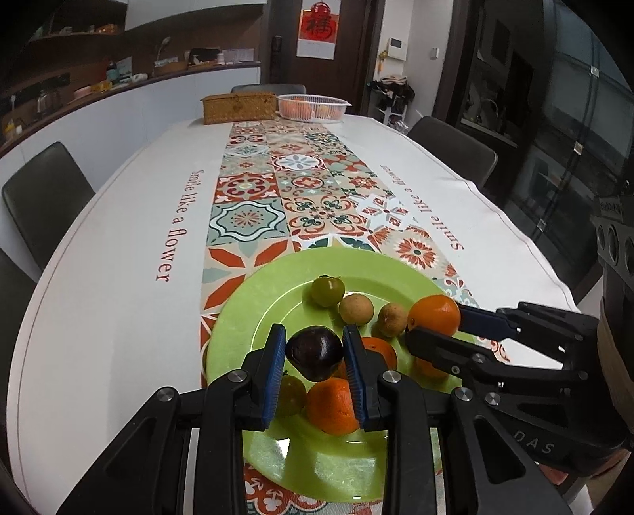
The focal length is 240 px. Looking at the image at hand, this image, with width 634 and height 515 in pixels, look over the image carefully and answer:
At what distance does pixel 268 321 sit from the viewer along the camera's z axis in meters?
0.19

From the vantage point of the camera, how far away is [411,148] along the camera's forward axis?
644 mm

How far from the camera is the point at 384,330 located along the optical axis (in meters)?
0.19

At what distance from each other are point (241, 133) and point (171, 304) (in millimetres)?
566

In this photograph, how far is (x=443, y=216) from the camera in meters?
0.36

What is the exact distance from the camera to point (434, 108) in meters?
1.39

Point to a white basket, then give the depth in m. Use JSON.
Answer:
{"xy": [313, 105], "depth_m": 0.682}

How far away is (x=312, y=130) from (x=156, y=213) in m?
0.53

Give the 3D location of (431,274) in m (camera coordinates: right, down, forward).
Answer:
(0.138, 0.006, 0.263)

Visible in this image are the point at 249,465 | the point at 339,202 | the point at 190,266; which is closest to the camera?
the point at 249,465

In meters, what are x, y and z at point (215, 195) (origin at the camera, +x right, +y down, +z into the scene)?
(-0.151, -0.114, 0.340)

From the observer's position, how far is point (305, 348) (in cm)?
11.2

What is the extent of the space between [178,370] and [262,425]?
13.4 cm

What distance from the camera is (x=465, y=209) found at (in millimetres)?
401

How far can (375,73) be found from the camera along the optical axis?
1.58m

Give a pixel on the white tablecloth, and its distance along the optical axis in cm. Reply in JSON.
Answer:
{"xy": [119, 258], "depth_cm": 23.5}

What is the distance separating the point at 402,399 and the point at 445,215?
0.38 meters

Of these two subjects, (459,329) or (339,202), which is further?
(339,202)

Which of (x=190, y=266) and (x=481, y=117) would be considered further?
(x=481, y=117)

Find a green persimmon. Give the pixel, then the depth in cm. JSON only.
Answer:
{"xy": [327, 291], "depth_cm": 19.9}

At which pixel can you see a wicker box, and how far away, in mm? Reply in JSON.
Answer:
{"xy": [240, 107], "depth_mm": 663}

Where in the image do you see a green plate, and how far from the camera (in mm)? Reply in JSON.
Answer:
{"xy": [246, 317], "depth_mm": 184}

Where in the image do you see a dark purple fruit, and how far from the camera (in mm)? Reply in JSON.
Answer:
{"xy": [315, 353], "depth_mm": 110}
